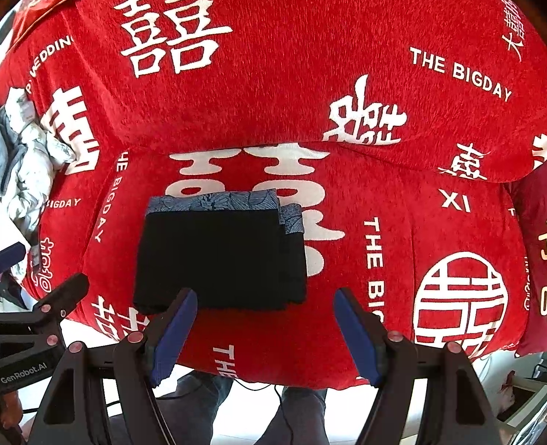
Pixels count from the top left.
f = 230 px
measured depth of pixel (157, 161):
19.9 in
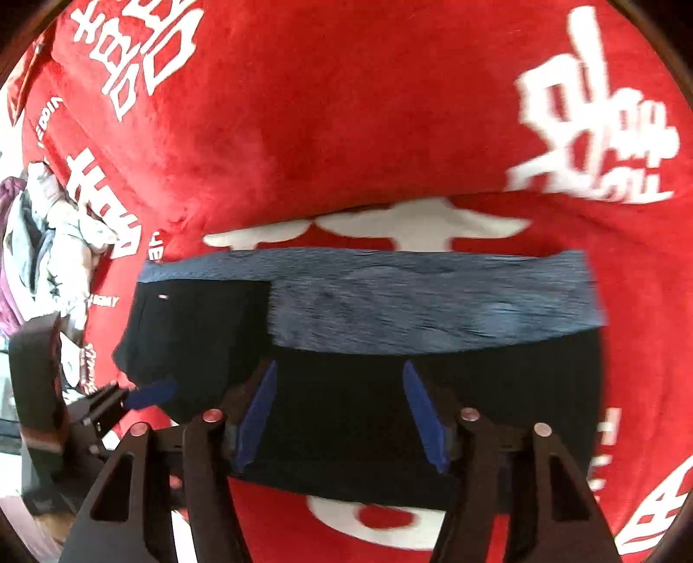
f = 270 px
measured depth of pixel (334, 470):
6.1 in
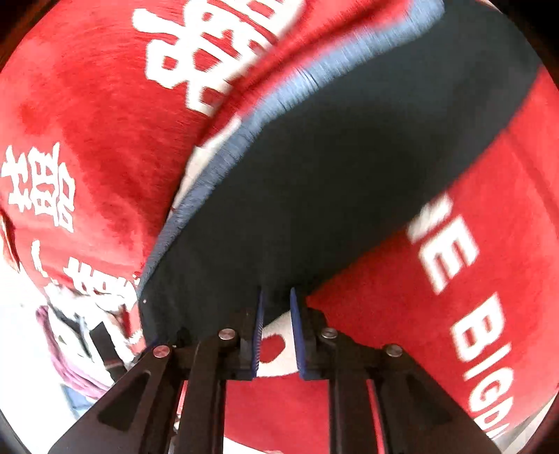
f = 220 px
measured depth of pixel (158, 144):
8.3 in
